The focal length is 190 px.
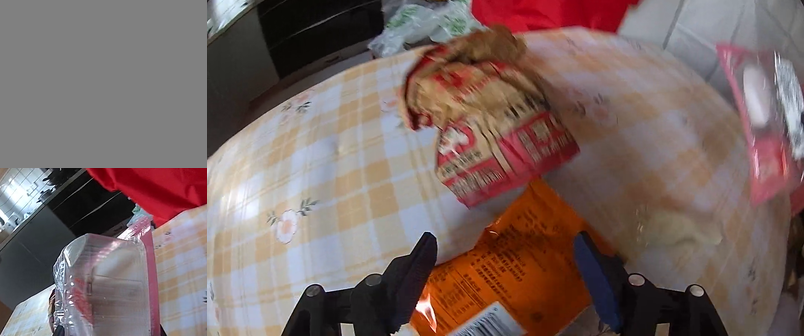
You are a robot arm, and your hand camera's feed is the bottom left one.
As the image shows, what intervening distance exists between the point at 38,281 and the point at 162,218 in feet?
5.478

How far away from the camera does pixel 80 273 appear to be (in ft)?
0.404

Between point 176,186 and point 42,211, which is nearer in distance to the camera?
point 176,186

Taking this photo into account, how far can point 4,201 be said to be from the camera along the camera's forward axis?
8.912 feet

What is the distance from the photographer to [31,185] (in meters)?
2.515

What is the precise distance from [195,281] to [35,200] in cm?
276.1

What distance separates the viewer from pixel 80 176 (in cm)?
180.2

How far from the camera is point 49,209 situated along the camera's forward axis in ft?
6.761

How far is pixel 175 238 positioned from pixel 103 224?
1719 millimetres

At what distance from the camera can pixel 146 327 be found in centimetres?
10.9

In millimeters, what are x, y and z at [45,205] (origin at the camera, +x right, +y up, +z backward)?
(-648, 546, -2052)

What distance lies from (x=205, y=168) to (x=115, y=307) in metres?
0.368

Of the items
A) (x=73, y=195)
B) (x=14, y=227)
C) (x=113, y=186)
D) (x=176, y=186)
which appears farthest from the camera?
(x=14, y=227)

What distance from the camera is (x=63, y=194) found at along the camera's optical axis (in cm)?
194.9

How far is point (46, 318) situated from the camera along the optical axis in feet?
1.680

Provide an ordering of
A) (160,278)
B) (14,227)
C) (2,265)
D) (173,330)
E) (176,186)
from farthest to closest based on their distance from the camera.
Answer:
(14,227) → (2,265) → (176,186) → (160,278) → (173,330)

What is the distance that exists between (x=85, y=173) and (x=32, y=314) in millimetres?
1543

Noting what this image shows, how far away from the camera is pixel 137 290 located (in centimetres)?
11.9

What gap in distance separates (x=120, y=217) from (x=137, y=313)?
1.933 metres

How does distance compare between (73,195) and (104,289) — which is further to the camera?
(73,195)

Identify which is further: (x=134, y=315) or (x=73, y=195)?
(x=73, y=195)

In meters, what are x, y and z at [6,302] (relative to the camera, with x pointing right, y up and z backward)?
(-0.851, -0.413, -1.462)

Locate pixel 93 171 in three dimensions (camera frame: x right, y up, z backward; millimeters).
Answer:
(-23, 193, -423)
